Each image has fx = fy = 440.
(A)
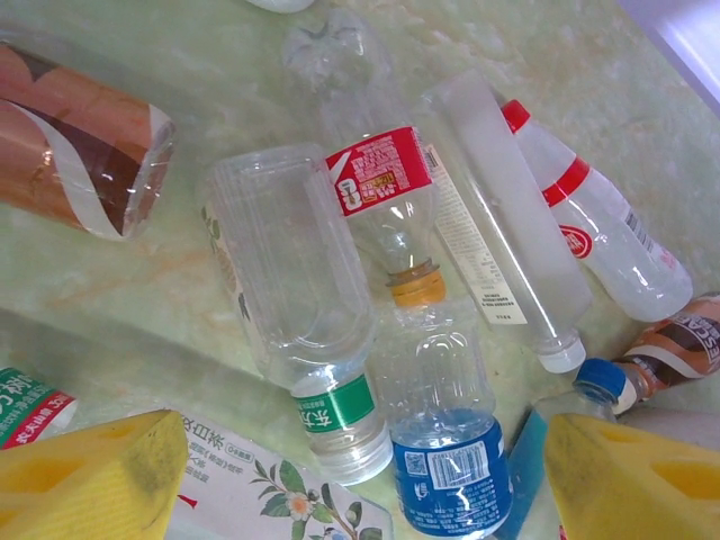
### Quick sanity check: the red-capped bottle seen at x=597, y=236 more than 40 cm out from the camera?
No.

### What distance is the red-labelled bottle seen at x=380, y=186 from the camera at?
21.9 cm.

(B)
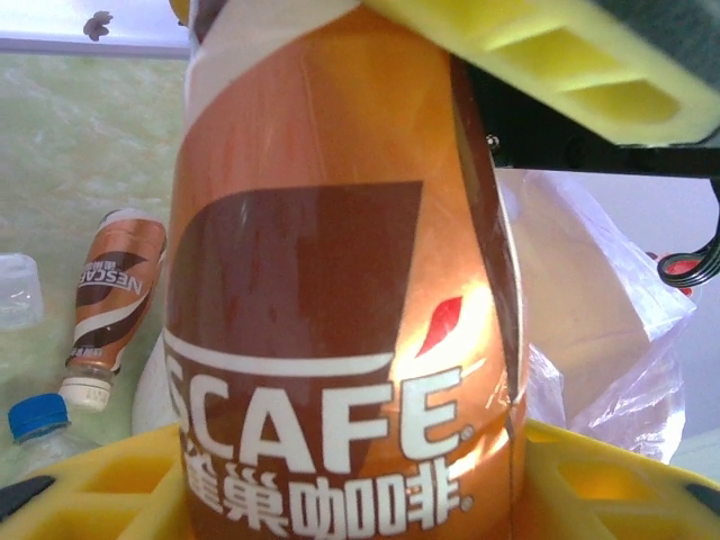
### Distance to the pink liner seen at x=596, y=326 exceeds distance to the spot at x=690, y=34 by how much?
26.8 cm.

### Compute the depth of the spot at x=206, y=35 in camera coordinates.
5.6 cm.

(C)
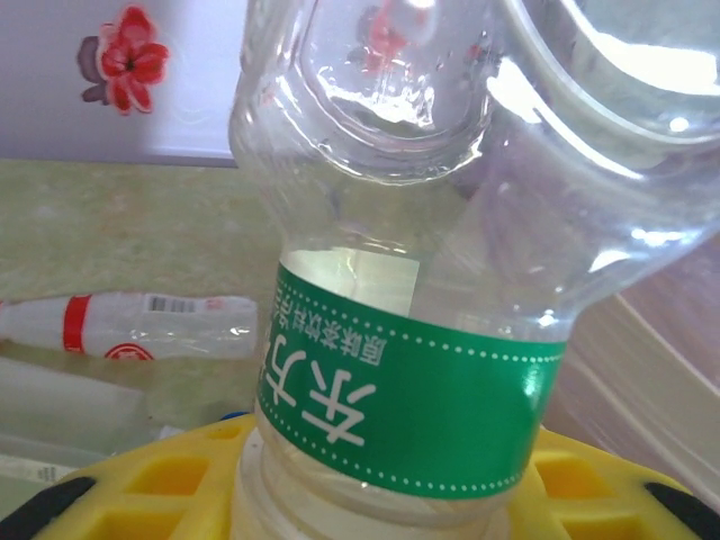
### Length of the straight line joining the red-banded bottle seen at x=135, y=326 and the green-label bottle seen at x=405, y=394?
34.0 cm.

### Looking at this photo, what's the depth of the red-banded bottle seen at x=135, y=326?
34.0 cm.

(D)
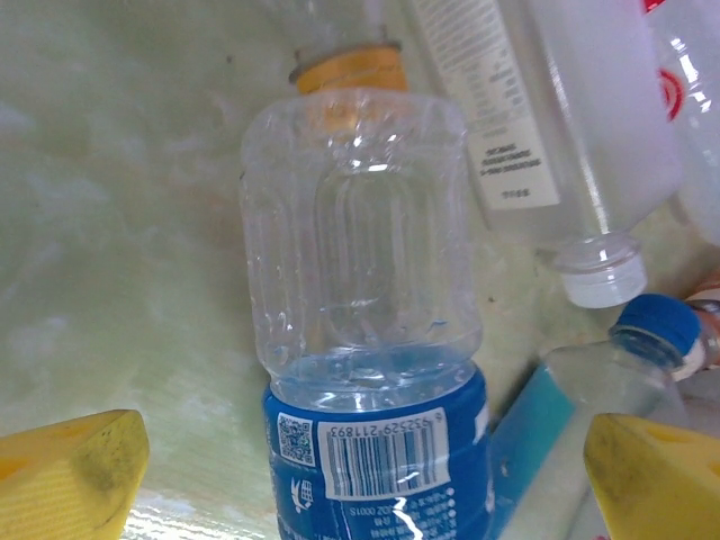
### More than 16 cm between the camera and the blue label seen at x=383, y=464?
No.

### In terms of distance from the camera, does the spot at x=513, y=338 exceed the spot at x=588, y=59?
Yes.

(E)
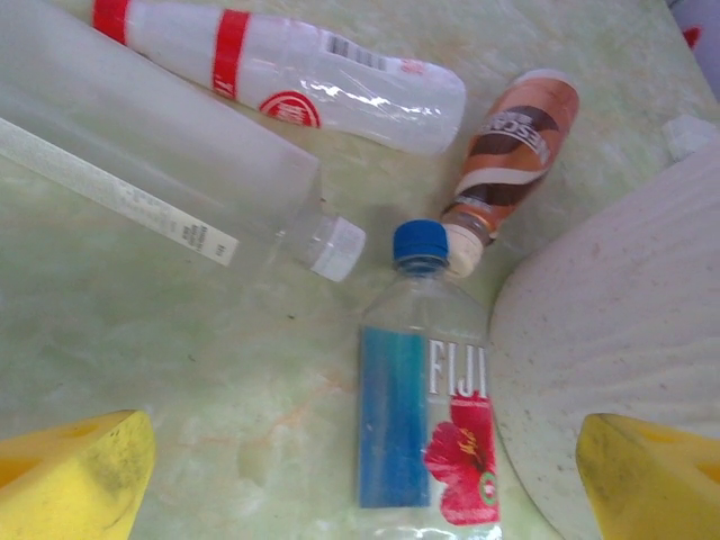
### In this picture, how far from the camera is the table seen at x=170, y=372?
20.0 cm.

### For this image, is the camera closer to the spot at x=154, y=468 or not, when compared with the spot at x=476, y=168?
Yes.

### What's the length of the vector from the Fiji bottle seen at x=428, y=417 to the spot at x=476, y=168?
16.5 cm.

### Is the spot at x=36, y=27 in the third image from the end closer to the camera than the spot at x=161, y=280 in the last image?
No.

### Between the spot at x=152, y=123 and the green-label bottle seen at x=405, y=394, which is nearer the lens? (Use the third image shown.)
The green-label bottle seen at x=405, y=394.

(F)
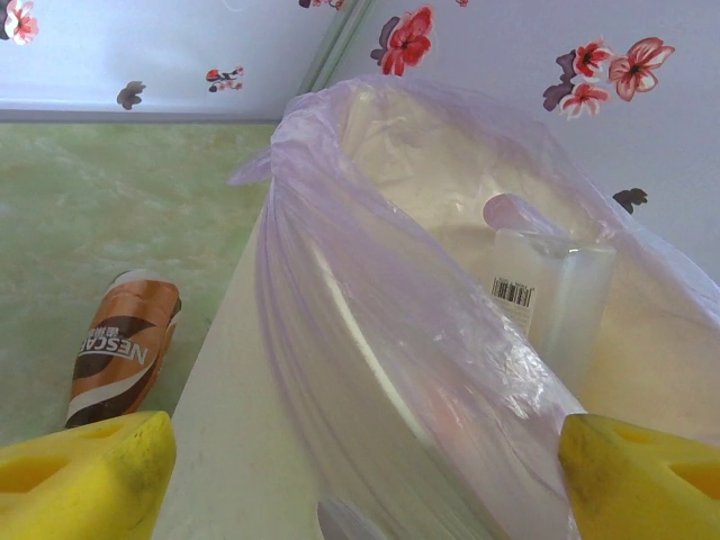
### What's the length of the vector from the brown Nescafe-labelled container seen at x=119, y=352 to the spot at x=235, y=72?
48.8 cm.

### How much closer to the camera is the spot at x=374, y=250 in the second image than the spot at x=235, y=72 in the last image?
59.7 cm.

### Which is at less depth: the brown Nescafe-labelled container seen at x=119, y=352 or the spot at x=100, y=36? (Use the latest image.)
The brown Nescafe-labelled container seen at x=119, y=352.

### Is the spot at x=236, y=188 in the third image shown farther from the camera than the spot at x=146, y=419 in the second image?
Yes.

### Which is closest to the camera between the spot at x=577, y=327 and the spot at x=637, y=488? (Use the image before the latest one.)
The spot at x=637, y=488.

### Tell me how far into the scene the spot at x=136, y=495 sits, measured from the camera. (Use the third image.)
5.8 cm.

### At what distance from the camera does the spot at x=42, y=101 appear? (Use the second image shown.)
46.2 cm.

